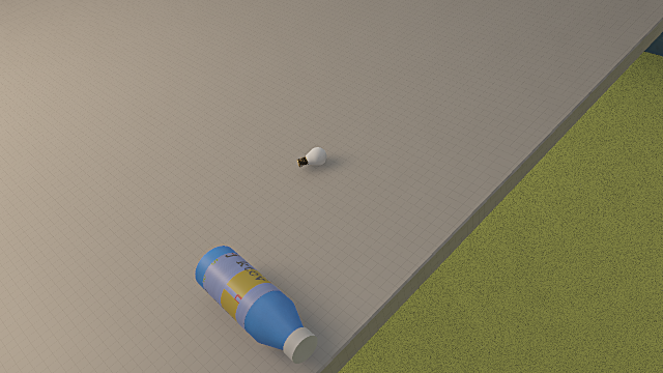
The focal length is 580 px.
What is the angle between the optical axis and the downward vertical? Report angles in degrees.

46

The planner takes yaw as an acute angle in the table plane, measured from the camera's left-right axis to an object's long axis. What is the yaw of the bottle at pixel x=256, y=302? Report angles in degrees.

47

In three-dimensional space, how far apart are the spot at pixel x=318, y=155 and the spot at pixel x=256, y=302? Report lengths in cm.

23.5

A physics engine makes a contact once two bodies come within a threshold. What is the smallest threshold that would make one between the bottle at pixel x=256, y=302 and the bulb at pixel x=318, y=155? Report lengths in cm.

15.2

